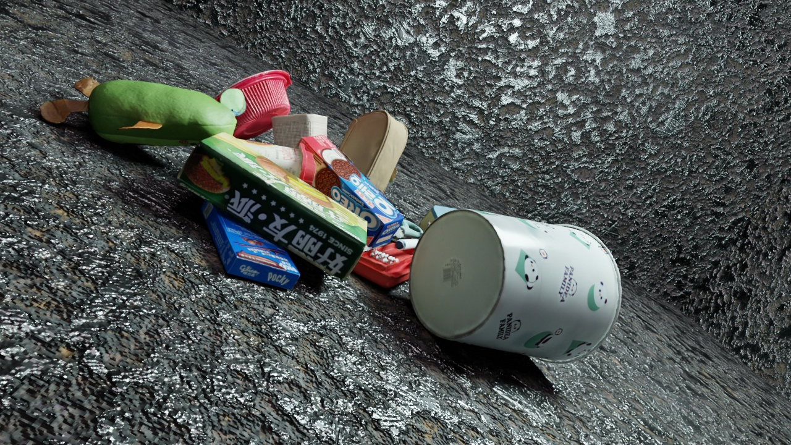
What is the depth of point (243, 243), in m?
0.685
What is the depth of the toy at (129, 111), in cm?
78.7
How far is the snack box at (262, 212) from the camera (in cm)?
74.1
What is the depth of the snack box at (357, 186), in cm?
90.3
